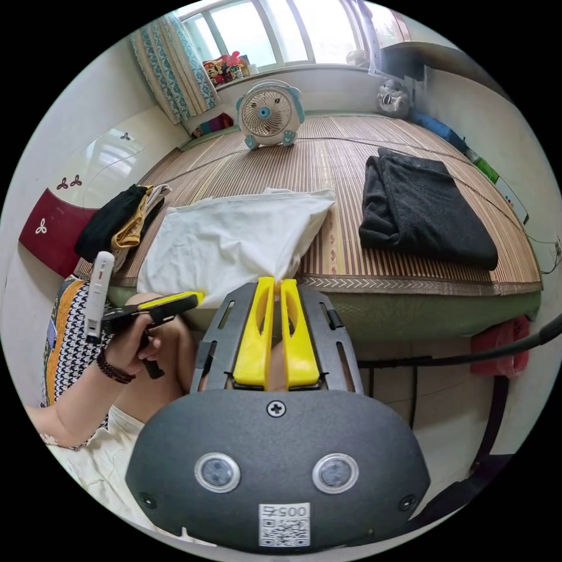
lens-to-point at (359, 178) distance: 0.364m
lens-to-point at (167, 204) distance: 0.554m
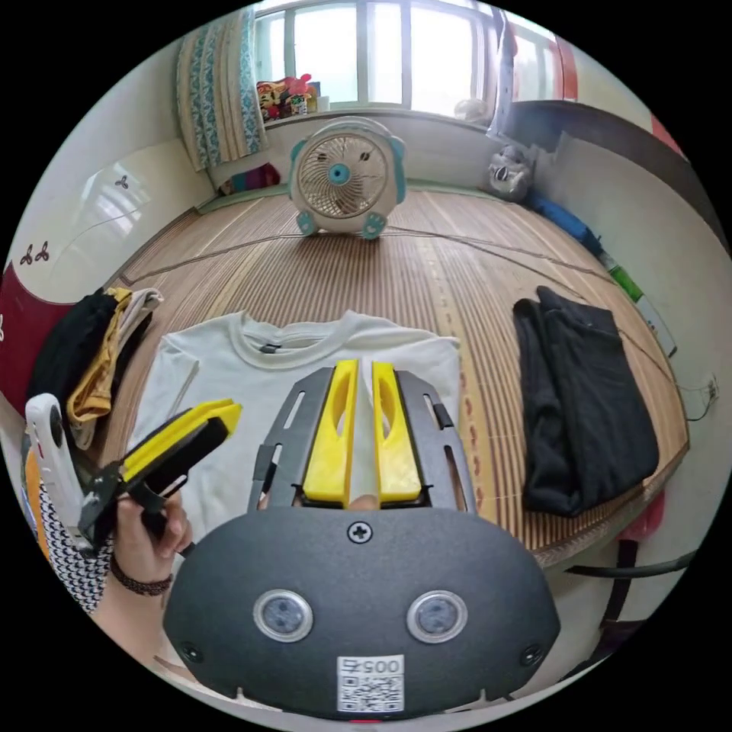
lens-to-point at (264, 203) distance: 0.790m
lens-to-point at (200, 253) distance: 0.539m
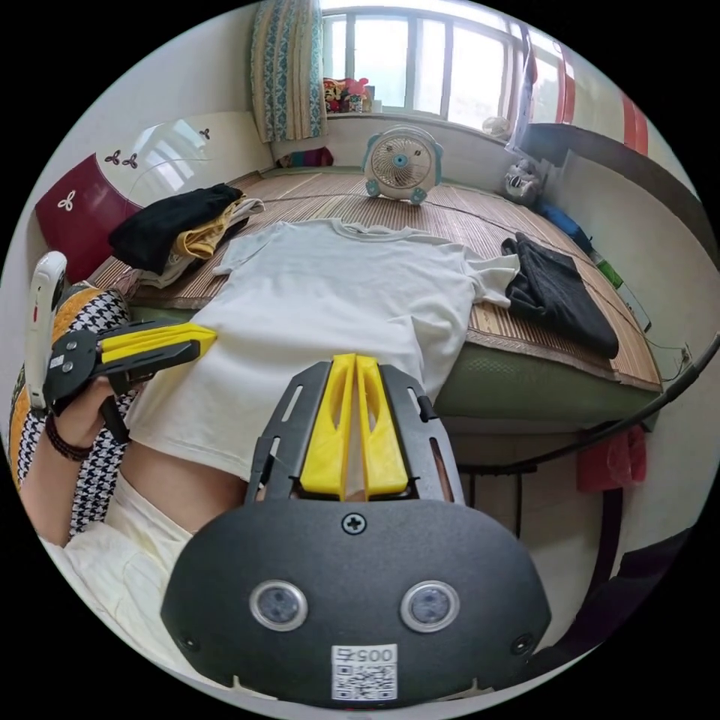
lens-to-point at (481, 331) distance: 0.321m
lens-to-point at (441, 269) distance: 0.403m
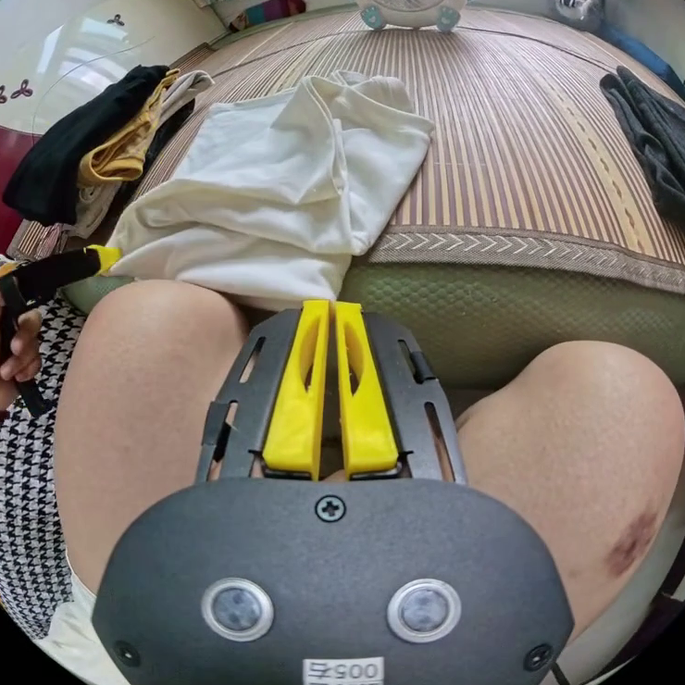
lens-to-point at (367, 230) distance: 0.176m
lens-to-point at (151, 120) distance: 0.260m
